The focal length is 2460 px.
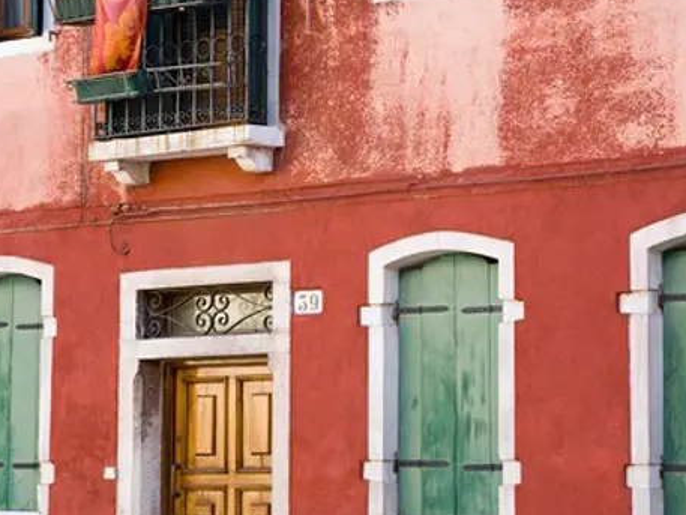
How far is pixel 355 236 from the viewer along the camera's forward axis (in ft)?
57.0

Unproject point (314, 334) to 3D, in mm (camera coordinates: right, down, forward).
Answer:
(-203, 546, 17564)

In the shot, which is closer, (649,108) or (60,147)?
(649,108)

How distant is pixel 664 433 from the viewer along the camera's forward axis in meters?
15.8

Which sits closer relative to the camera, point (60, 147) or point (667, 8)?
point (667, 8)

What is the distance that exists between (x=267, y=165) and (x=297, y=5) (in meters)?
1.20

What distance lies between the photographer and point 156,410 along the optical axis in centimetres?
1866

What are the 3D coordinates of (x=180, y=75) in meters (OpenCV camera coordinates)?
(-1.18, -1.32, 17.96)

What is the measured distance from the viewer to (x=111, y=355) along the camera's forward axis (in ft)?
61.5

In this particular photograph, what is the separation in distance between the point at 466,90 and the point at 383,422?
236 centimetres

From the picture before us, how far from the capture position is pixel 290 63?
17.9m

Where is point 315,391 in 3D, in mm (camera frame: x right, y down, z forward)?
(-192, 951, 17516)

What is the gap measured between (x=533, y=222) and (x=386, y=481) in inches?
83.7

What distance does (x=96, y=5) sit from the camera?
18.3 metres

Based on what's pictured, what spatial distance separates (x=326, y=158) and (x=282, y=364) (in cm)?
151

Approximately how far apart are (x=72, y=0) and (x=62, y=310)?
2.40 metres

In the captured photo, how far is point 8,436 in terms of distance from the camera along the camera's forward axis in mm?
19499

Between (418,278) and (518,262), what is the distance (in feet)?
3.21

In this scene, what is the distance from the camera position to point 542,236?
16352mm

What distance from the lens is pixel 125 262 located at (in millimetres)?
18729
